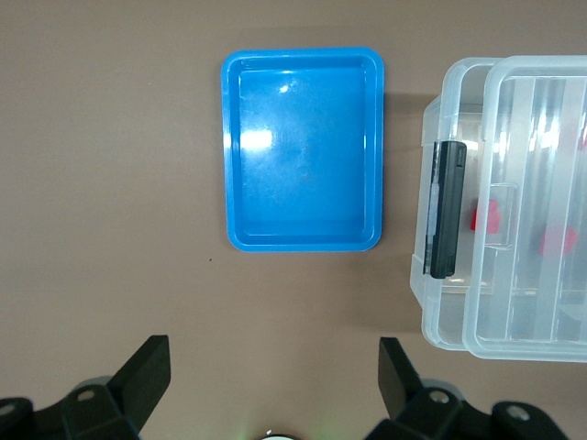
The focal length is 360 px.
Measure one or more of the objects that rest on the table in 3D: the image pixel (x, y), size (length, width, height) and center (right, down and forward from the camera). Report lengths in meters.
1. blue plastic tray: [303, 128]; [0.332, 0.261, 0.027]; [0.016, -0.111, 0.604] m

